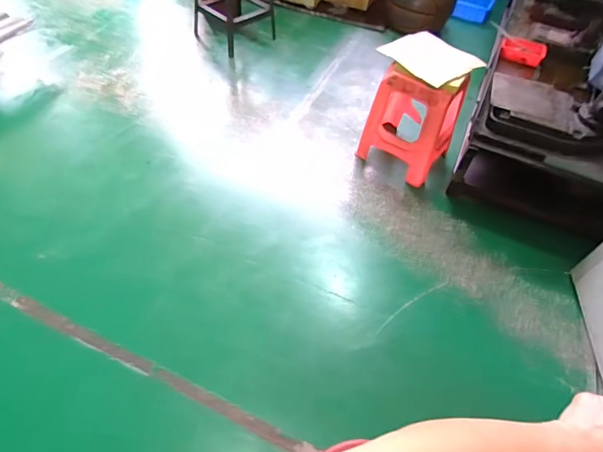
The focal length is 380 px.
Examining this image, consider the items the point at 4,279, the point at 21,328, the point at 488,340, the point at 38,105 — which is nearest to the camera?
the point at 21,328

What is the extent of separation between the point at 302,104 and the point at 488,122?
1.03m

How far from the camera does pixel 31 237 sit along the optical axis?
5.767 feet

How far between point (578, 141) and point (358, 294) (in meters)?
1.10

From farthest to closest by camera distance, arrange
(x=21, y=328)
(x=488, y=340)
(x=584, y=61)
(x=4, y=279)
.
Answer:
(x=584, y=61), (x=4, y=279), (x=488, y=340), (x=21, y=328)

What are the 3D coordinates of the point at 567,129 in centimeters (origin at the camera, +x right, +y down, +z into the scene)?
(109.1, -39.7, 157.7)

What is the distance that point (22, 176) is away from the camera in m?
1.92

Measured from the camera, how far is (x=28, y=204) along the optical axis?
1.85 m

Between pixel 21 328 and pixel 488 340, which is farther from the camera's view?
pixel 488 340

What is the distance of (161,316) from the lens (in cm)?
130.4

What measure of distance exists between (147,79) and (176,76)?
0.17 m

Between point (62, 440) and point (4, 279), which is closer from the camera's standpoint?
point (62, 440)

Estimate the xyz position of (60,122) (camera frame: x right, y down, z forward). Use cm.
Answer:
(-133.0, -57.3, 212.4)

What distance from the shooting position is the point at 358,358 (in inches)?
55.40

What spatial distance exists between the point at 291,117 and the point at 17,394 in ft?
5.63

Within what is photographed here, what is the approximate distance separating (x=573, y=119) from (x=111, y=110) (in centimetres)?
227.5

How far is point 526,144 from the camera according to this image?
157.2 centimetres

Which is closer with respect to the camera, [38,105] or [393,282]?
[393,282]

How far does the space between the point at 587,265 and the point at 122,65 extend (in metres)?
2.67

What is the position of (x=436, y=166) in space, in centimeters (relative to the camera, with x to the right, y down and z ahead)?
(73.3, -32.1, 208.3)

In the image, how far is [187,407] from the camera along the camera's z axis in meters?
1.23

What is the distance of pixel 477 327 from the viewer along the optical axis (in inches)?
59.04

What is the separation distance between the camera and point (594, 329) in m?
1.44
